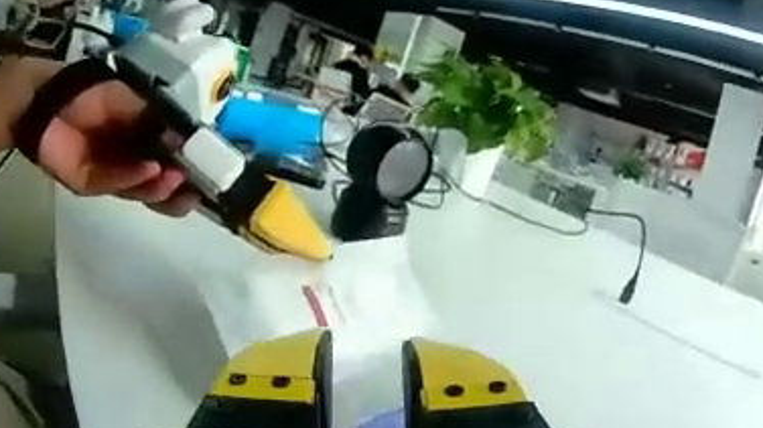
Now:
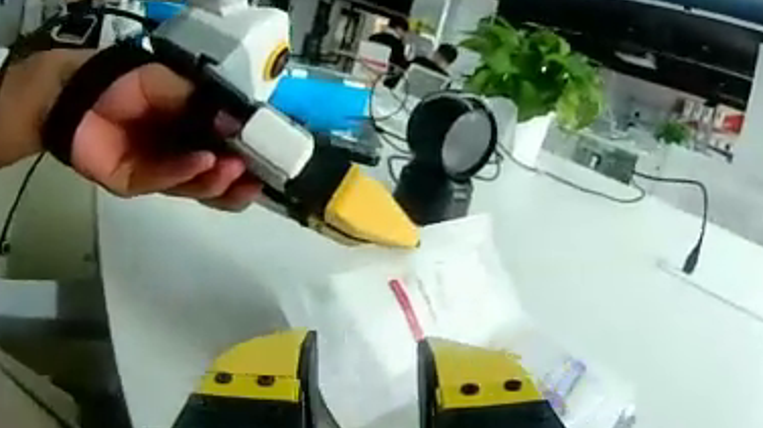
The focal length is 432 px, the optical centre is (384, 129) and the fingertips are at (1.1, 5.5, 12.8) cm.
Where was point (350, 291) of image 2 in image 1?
[268, 294]
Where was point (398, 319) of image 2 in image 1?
[309, 321]
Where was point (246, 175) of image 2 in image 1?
[186, 185]
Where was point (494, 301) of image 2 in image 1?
[406, 312]
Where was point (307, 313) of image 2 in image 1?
[230, 312]
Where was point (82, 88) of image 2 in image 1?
[51, 96]
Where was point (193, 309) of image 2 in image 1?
[136, 305]
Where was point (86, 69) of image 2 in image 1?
[55, 80]
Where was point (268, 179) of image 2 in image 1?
[204, 190]
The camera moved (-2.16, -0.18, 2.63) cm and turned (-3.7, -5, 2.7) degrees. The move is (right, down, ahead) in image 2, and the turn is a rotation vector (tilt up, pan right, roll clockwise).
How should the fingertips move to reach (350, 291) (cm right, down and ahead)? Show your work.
Match in image 1: (268, 294)
Lens distortion: too large to triangulate
Estimated depth ≈ 19.2 cm
Right of the camera ≈ -1.6 cm
Down from the camera ≈ 7.6 cm
Offset = (right, down, depth) − fingertips = (-1.6, 7.6, 19.2) − (1.1, 5.5, 12.8) = (-2.7, 2.1, 6.4) cm
Between the fingers? no
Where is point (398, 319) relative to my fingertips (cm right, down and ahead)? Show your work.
Match in image 1: (309, 321)
Lens distortion: too large to triangulate
Estimated depth ≈ 19.4 cm
Right of the camera ≈ 0.7 cm
Down from the camera ≈ 9.2 cm
Offset = (right, down, depth) − fingertips = (0.7, 9.2, 19.4) − (1.1, 5.5, 12.8) = (-0.4, 3.7, 6.6) cm
Between the fingers? no
